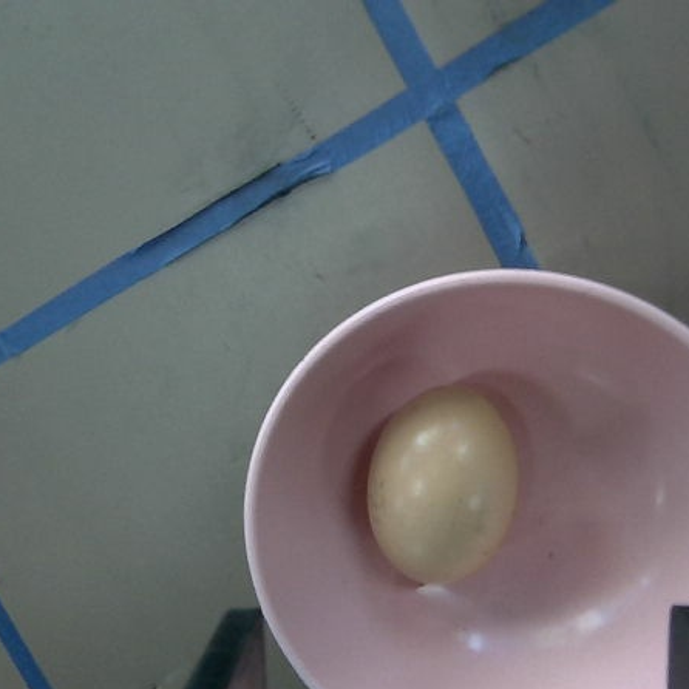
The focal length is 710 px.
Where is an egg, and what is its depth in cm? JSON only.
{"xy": [442, 470], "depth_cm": 19.6}
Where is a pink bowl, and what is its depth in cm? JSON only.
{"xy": [658, 490], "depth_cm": 20.3}
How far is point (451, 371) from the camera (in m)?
0.212
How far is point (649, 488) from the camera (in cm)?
20.6
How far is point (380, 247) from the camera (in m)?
0.224
